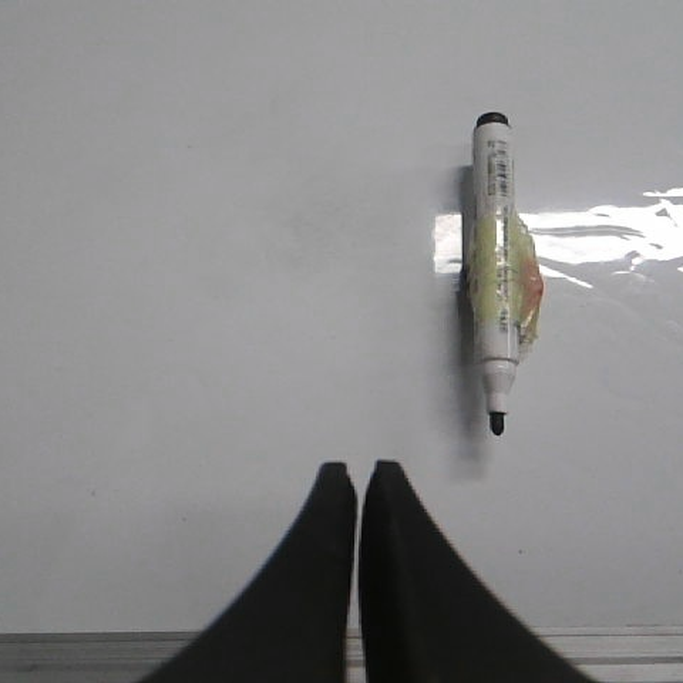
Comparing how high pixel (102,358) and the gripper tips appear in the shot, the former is higher.
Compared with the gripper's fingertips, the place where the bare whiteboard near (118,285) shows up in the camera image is higher.
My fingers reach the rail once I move 0.108 m to the left, 0.127 m down and 0.095 m forward.
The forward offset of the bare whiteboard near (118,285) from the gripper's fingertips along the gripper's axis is 0.186 m.
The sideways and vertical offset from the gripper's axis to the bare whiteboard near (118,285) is 0.099 m to the left and 0.021 m down.
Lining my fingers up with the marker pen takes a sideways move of 0.055 m to the right.
